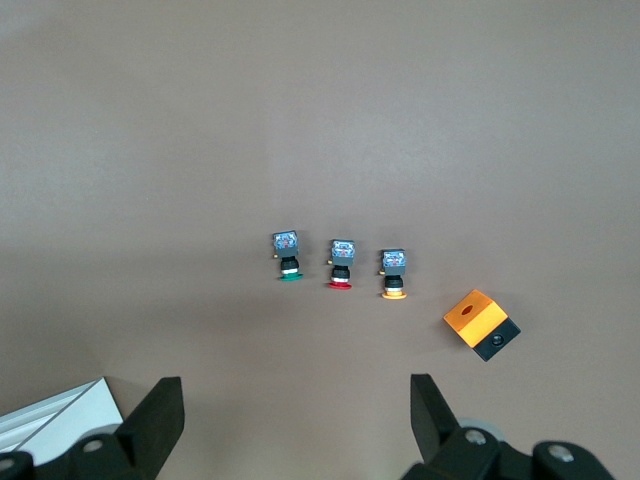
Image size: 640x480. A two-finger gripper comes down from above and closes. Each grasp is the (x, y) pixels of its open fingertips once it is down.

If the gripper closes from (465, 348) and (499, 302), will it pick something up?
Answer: Yes

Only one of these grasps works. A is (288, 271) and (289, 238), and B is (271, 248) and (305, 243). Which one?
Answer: B

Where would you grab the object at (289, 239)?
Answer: [[272, 256], [305, 253]]

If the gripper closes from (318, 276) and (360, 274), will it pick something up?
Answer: Yes

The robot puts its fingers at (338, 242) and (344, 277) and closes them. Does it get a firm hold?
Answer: No

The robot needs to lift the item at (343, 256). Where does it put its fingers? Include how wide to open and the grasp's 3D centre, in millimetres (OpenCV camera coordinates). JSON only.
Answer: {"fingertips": [[325, 261], [358, 263]], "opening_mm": 53, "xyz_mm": [31, 34, 625]}

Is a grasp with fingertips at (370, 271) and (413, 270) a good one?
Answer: Yes

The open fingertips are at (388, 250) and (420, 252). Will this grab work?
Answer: No

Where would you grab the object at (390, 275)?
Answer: [[375, 272], [408, 271]]

